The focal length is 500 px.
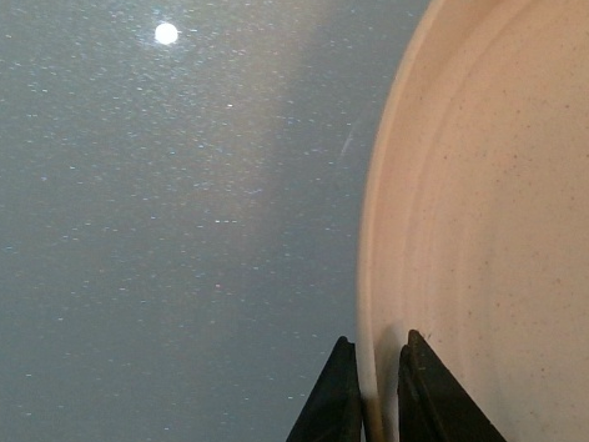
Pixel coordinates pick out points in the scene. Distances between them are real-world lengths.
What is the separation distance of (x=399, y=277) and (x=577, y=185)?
0.05 m

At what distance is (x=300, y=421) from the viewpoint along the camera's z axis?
0.07 meters

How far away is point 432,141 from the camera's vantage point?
0.363 ft

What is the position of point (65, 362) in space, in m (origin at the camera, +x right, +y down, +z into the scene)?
(-0.053, 0.033, 0.117)

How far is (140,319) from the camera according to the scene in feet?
0.39

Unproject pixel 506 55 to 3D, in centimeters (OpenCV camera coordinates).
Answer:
(5.0, -3.9, 11.6)

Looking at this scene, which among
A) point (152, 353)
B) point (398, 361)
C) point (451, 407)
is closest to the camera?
point (451, 407)

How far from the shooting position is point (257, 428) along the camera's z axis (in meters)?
0.12

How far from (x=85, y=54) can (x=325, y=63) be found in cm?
5.8

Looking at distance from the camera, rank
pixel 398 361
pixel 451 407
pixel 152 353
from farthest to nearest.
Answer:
pixel 152 353, pixel 398 361, pixel 451 407

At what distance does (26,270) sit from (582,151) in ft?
0.43

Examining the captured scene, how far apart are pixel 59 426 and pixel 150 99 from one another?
0.08m

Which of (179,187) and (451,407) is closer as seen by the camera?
(451,407)

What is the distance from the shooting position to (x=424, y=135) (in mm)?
110

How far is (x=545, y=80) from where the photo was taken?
0.378ft

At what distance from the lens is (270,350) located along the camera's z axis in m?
0.12

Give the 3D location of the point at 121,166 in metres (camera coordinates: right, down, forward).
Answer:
(-0.041, -0.013, 0.123)

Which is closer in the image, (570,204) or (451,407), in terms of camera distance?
(451,407)

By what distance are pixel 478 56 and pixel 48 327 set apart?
0.386 feet

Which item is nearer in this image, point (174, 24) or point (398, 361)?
point (398, 361)

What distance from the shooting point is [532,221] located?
10.8 centimetres

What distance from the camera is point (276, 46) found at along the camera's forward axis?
0.13 meters

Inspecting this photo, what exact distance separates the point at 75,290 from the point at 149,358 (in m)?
0.02
